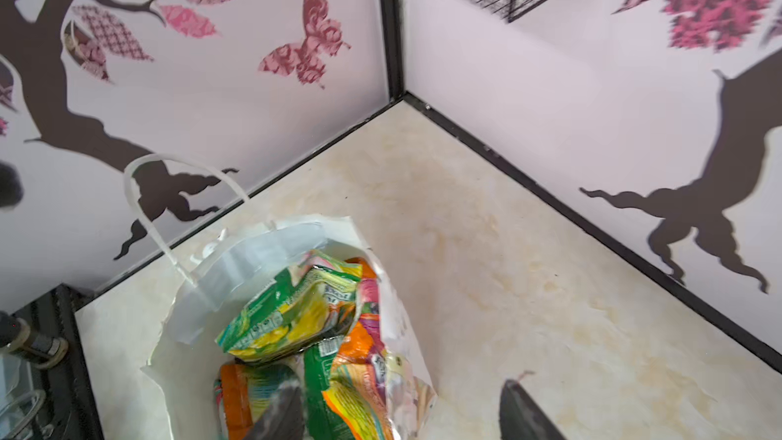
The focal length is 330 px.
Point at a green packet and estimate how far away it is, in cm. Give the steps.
Location: (301, 311)
Opposite edges: (218, 343), (359, 278)
Apparent size = sqrt((359 - 218)^2 + (343 - 278)^2) = 155 px
Real size ≈ 13.7 cm
Depth = focal length * real size / apparent size = 330 * 13.7 / 155 = 29.2 cm
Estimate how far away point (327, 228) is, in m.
0.300
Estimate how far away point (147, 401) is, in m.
0.457
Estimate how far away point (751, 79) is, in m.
0.352
